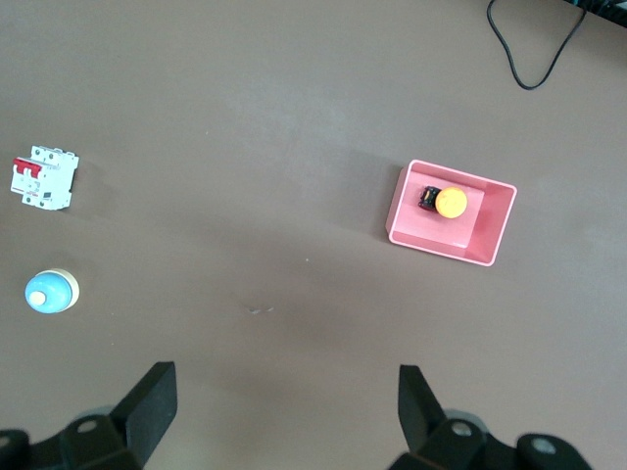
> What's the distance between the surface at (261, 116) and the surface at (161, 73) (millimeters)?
around 147 mm
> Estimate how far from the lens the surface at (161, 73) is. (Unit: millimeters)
around 517 mm
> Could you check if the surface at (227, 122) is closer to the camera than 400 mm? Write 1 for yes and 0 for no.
0
